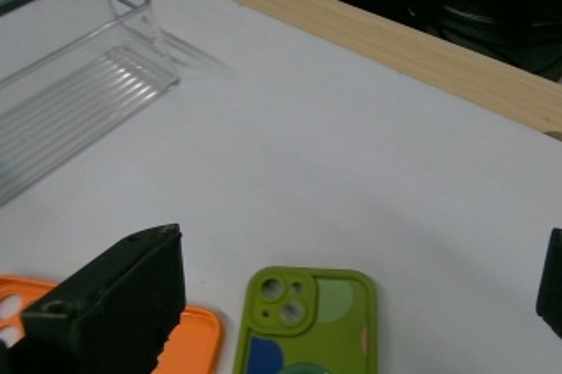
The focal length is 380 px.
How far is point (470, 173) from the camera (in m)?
0.273
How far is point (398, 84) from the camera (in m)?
0.329
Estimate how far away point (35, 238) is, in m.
0.259
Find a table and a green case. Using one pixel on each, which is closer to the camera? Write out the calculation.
Table: pixel (494, 88), depth ~ 35.4 cm
Green case: pixel (320, 350), depth ~ 20.1 cm
Compare the depths: 20.1 < 35.4
Closer: green case
